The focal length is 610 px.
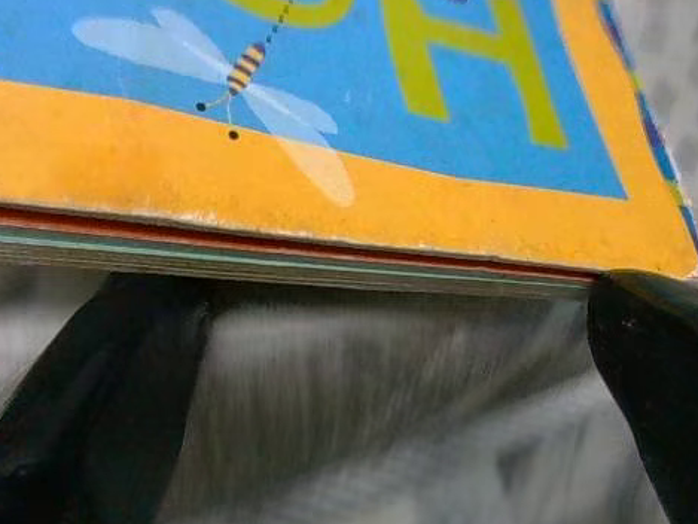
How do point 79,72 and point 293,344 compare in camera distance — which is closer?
point 79,72

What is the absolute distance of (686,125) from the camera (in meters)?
0.154

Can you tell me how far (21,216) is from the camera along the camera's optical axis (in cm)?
6.6

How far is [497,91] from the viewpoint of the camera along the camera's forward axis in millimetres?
110

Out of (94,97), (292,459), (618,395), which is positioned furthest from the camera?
(292,459)

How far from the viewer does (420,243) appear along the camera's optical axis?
0.085 m

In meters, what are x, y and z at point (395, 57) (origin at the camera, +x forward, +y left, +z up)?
(0.100, -0.008, 0.035)

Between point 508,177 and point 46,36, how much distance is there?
71mm

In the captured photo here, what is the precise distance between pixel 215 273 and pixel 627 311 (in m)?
0.060

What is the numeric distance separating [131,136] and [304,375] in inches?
2.02

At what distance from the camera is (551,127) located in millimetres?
114

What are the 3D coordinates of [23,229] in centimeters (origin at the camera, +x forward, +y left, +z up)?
(6.6, 3.5, 0.4)

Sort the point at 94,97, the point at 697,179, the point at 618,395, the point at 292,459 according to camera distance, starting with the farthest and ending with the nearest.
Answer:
the point at 697,179 > the point at 292,459 > the point at 618,395 > the point at 94,97

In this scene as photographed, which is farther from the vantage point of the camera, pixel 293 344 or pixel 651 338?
pixel 293 344

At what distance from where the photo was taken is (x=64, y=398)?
63mm

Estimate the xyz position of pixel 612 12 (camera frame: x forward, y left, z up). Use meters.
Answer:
(0.144, -0.065, 0.062)

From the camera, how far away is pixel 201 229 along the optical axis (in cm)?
7.2

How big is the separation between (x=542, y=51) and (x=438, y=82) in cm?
3.5

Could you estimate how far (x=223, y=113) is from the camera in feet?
0.256

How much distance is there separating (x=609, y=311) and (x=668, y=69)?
3.90 inches

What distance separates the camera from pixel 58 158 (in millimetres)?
67

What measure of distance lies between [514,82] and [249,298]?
6.5 cm
